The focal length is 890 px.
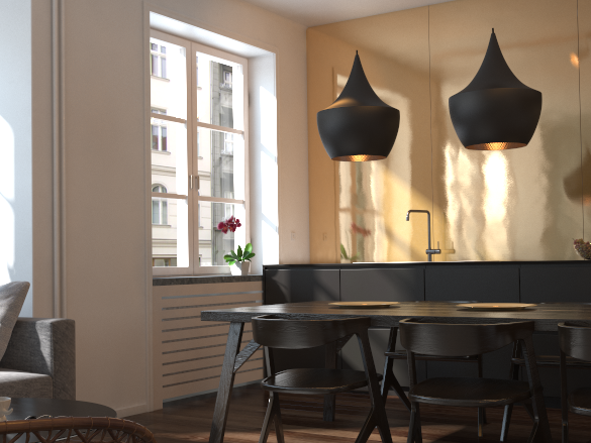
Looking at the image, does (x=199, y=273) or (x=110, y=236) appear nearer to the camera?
(x=110, y=236)

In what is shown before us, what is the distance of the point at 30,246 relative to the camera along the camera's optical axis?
473 centimetres

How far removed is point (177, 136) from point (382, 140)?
25248 mm

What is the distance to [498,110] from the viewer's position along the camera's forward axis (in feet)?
12.7

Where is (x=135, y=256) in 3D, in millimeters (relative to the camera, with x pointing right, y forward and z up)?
(-971, 5405, -215)

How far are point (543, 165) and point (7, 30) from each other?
3.58 metres

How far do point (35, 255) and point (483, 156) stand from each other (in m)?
3.25

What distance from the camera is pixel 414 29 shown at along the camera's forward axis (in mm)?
6702

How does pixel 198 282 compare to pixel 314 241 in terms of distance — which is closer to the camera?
pixel 198 282

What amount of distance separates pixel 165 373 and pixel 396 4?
10.4 feet

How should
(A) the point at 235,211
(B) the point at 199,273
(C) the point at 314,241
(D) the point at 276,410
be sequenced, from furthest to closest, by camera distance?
1. (A) the point at 235,211
2. (C) the point at 314,241
3. (B) the point at 199,273
4. (D) the point at 276,410

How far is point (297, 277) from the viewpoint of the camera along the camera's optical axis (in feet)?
20.8

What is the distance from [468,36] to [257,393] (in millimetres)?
2952

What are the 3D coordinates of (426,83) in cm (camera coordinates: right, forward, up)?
(97, 664, 102)

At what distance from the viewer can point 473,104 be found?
392cm

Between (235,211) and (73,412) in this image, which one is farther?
(235,211)

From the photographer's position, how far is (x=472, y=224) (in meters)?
6.42

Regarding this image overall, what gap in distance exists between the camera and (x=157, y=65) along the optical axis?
51.6m

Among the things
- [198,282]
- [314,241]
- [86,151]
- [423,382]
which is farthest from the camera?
[314,241]

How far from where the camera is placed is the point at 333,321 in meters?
3.58

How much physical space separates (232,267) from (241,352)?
2.33 meters

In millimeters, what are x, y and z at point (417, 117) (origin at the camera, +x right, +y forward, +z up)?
(906, 6668, 772)

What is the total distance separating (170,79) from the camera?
2048 inches
